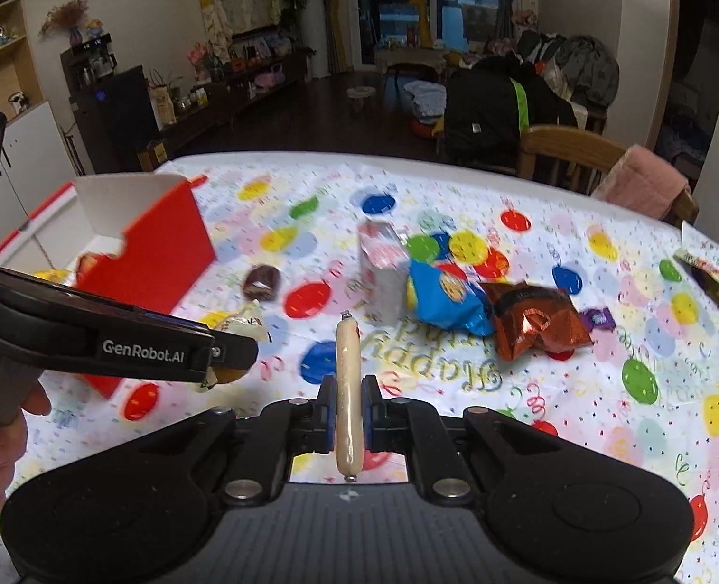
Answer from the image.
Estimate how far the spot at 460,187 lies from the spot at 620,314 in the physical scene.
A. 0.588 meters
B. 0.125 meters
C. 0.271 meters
C
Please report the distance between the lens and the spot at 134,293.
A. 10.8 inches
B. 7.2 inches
A
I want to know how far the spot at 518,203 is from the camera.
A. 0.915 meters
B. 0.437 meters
B
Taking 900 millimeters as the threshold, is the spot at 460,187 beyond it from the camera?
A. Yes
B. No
B
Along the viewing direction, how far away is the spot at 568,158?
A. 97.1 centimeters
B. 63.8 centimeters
B
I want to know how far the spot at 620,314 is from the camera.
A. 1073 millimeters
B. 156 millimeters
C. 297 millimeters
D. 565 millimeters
C
